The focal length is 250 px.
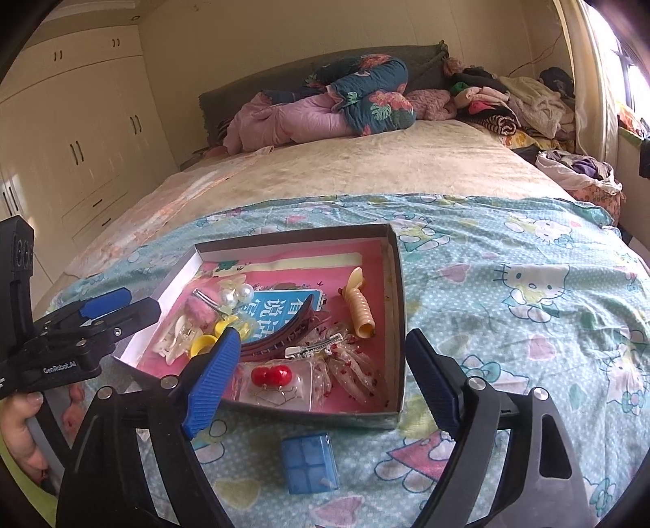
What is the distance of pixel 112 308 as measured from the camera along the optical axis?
17.4 cm

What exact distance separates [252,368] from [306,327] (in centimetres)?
5.7

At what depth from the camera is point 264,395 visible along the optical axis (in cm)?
16.0

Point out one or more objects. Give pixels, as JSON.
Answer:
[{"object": "tray", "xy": [396, 284]}]

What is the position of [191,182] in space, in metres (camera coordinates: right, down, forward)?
(-0.613, -0.394, 1.003)

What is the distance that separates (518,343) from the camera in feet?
0.516

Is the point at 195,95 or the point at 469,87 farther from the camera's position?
the point at 195,95

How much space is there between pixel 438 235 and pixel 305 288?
0.191 m

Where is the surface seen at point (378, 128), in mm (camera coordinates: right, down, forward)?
(250, -622, 979)

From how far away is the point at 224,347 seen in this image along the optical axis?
9.8 cm

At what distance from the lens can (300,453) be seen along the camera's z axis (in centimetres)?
12.3

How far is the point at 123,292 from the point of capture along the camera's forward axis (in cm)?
19.1

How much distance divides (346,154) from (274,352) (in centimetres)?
70.2

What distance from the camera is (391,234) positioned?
28.0 centimetres

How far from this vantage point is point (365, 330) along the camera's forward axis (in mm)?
201

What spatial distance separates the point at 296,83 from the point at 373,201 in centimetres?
176.4

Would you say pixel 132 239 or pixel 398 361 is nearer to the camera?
pixel 398 361

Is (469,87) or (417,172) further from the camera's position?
(469,87)
